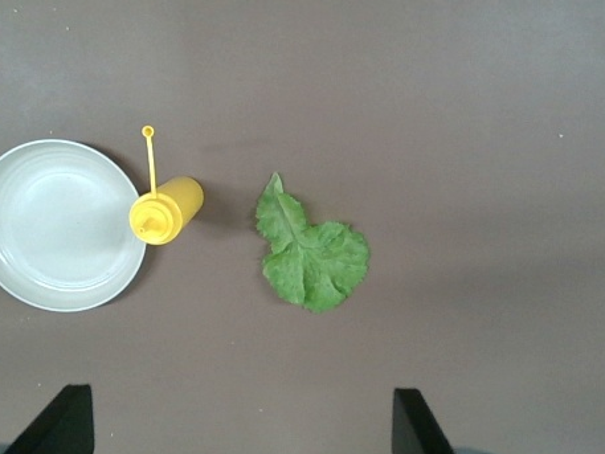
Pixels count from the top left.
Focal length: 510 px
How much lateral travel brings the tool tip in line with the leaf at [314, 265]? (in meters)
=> From here, 0.054 m to the right.
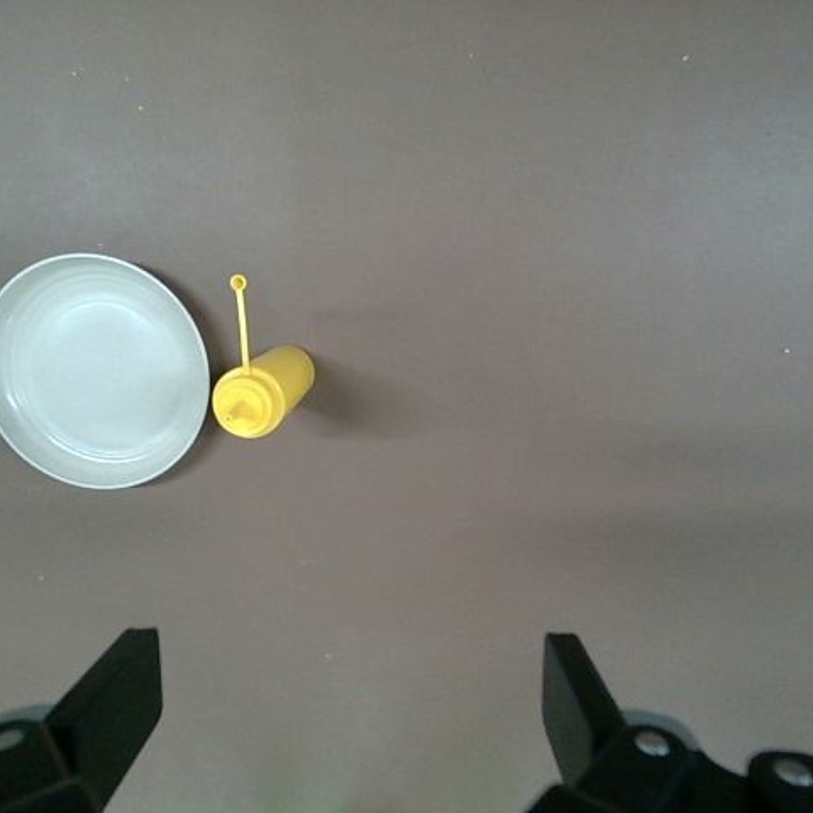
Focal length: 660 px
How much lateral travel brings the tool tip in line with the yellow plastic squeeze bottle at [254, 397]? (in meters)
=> From here, 0.078 m to the left.
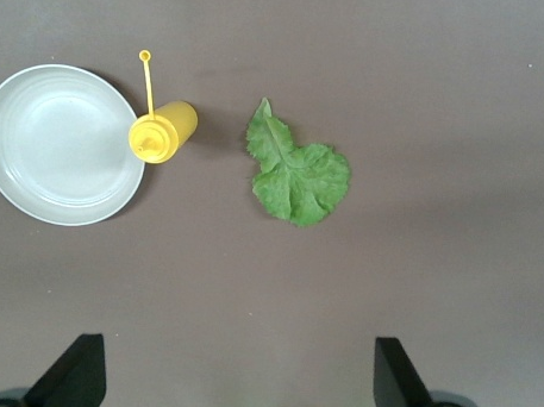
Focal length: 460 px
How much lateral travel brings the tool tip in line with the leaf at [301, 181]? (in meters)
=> From here, 0.050 m to the right.
